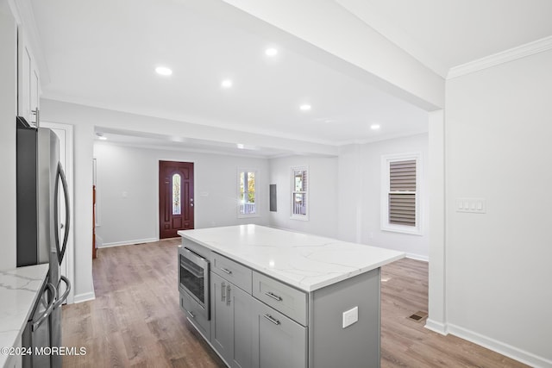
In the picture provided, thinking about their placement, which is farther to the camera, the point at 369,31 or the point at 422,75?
the point at 422,75

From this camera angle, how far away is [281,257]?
178 centimetres

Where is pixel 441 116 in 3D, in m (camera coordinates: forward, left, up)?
(2.55, -1.54, 0.63)

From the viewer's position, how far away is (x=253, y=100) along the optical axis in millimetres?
3340

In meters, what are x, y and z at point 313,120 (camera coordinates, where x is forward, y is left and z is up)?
(4.31, -0.59, 1.01)

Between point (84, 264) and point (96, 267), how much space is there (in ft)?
5.30

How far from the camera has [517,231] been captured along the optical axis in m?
2.15

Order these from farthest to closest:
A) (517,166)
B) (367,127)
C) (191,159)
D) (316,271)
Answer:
1. (191,159)
2. (367,127)
3. (517,166)
4. (316,271)

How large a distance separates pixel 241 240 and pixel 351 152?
449cm

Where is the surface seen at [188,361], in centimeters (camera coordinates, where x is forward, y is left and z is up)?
(213, 68, -139)

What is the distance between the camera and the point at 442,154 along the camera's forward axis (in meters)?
2.54

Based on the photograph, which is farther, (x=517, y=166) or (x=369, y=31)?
(x=517, y=166)

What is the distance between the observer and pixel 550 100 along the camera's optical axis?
2.00m

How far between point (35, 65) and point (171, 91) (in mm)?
1150

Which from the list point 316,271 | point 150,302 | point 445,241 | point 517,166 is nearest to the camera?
point 316,271

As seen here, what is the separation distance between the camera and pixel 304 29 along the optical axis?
1382 millimetres

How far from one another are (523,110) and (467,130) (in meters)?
0.39

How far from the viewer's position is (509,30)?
1.91 metres

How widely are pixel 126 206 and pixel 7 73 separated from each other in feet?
17.8

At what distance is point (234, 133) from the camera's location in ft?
14.9

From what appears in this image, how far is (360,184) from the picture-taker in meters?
6.10

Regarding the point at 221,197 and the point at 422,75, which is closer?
the point at 422,75

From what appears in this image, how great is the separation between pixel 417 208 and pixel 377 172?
1094 mm
